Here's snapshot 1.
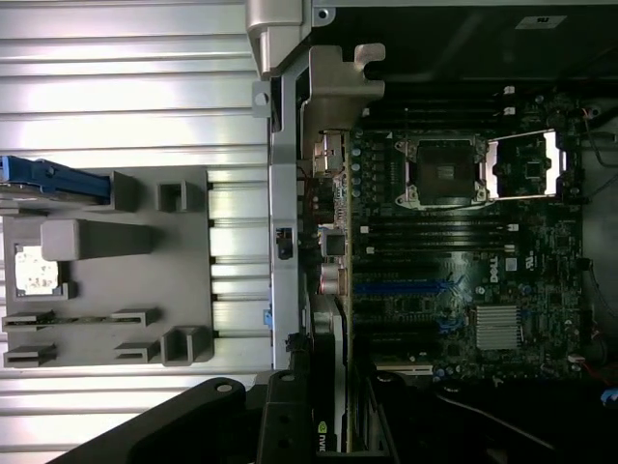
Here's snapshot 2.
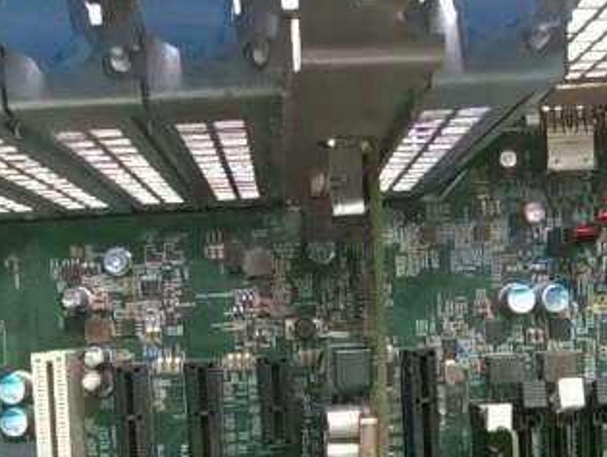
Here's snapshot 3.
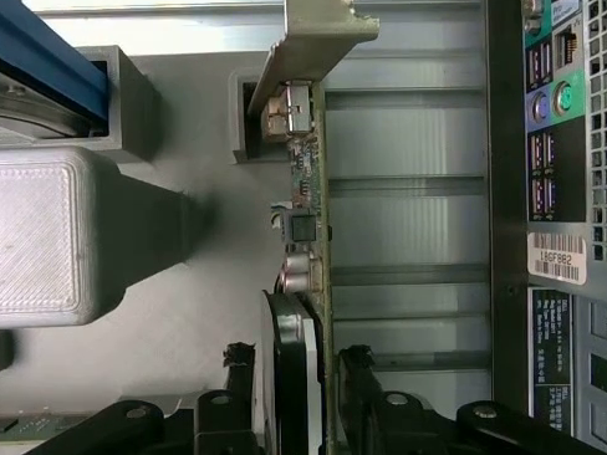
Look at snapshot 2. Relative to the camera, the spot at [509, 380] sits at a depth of 21 centimeters.
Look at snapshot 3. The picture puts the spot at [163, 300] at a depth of 21 centimeters.
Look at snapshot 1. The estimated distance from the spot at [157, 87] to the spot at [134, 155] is 8 centimeters.
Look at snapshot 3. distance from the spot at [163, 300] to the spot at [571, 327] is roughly 17 centimeters
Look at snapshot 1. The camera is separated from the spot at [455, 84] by 38 centimeters.
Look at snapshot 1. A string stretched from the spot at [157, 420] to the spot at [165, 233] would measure 34 centimeters.
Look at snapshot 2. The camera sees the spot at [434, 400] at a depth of 21 centimeters.
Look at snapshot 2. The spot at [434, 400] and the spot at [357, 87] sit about 12 centimeters from each other.
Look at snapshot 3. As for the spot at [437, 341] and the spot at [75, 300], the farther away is the spot at [437, 341].
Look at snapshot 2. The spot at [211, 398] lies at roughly 21 centimeters from the camera.
